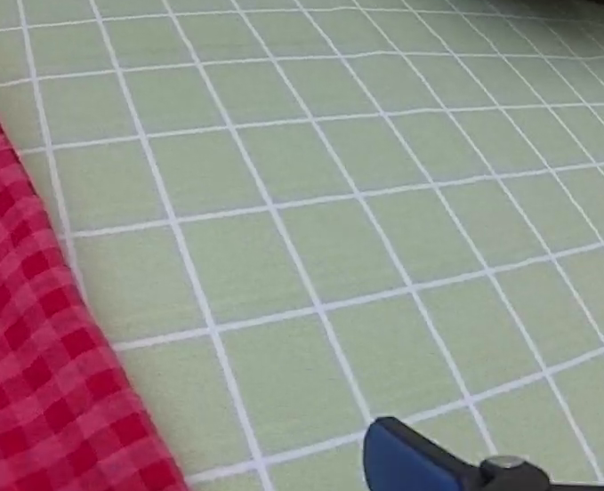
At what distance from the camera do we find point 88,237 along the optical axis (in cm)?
21.9

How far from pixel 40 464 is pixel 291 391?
0.079 metres

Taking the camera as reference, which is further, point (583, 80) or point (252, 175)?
point (583, 80)

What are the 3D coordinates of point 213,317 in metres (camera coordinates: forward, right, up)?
(0.211, -0.028, -0.023)

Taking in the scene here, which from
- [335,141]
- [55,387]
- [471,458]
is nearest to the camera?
[55,387]

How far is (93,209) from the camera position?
227 mm

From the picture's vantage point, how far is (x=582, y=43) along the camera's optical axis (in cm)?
43.3

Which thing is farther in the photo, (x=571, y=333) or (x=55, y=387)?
(x=571, y=333)

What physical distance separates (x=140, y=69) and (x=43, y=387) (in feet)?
0.550

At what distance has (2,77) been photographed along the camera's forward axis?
0.264 metres

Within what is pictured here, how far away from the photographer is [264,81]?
302mm

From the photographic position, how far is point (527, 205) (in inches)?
11.44

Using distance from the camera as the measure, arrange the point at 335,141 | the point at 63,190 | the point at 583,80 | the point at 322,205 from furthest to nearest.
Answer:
the point at 583,80, the point at 335,141, the point at 322,205, the point at 63,190

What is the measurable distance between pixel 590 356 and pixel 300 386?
0.402ft

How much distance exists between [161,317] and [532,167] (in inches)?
7.90

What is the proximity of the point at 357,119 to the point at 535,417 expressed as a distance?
0.153m

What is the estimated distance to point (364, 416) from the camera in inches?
7.93

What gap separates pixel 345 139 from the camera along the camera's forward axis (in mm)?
287

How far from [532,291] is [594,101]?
0.607 feet

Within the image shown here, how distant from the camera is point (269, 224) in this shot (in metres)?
0.243

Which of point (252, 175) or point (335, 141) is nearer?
point (252, 175)

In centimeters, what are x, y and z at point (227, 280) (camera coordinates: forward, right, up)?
(22.2, -2.5, -1.2)

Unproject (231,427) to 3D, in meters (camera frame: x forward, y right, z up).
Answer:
(0.188, -0.020, -0.053)
